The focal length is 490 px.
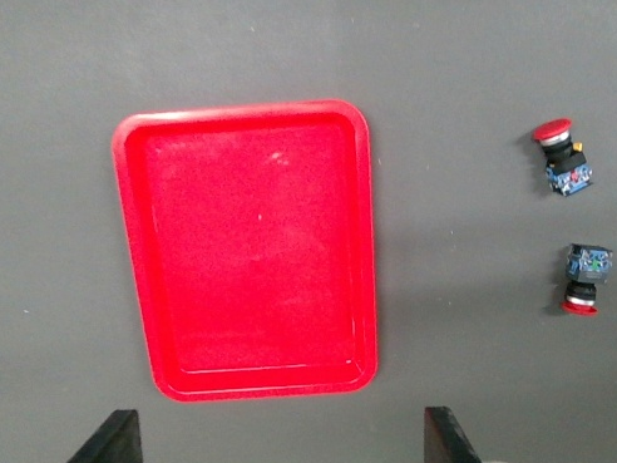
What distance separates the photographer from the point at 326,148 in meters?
0.527

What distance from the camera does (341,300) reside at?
1.855 ft

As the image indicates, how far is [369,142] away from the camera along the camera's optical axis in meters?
0.527

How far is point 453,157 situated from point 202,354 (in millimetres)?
370

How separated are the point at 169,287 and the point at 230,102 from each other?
220 mm

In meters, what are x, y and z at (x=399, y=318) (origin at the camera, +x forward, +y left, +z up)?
(0.572, -0.108, -0.103)

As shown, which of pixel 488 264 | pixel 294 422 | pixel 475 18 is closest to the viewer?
pixel 475 18

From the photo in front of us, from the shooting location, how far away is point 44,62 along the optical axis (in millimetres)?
512

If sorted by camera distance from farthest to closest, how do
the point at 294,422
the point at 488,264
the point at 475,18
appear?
the point at 294,422 > the point at 488,264 > the point at 475,18

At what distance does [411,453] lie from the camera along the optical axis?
61.2 centimetres

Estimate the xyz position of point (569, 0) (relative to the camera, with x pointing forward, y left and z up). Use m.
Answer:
(0.495, -0.264, 0.233)

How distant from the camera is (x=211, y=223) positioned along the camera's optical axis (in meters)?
0.546

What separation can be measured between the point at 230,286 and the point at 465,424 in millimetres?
345

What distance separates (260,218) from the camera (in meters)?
0.545

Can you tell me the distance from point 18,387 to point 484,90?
0.649 m

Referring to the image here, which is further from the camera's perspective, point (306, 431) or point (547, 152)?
point (306, 431)

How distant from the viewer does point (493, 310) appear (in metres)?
0.569

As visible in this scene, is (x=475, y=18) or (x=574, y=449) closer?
(x=475, y=18)

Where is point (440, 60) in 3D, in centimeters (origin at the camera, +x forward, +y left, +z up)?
(50.9, -13.7, 17.6)

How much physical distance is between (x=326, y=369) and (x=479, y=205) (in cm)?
26.2

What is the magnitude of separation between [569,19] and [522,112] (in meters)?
0.099

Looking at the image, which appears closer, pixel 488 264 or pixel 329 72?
pixel 329 72

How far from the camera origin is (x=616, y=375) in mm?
586
